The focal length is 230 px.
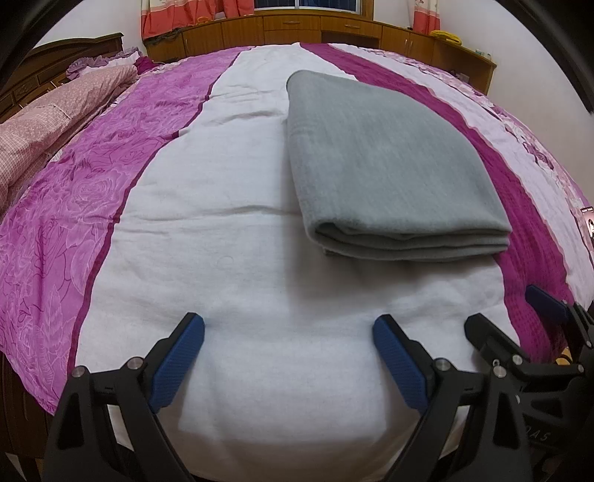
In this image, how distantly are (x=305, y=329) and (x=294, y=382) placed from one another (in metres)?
0.026

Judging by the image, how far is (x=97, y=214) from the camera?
0.145 m

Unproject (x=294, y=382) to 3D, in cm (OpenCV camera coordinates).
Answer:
(0.3, 5.6, 8.7)

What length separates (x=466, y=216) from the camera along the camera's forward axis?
3.63 inches

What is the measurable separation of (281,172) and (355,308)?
110mm

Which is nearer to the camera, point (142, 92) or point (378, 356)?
point (378, 356)

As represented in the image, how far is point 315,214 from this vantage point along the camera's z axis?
0.280ft

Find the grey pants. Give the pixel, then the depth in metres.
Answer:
(382, 167), 0.113 metres

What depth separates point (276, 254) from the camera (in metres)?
0.125

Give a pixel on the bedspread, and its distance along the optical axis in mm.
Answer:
(111, 208), 150 mm

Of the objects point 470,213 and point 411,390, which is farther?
point 470,213

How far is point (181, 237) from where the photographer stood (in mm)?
130

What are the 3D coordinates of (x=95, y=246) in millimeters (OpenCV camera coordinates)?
(-144, -5, 126)

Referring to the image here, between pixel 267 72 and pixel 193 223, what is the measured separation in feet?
1.465

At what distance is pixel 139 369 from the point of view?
0.061 metres

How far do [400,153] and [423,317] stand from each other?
10.1cm

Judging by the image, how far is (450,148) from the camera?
0.420 ft

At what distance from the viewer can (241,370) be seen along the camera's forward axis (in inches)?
3.52

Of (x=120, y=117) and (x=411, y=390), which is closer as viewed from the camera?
(x=411, y=390)
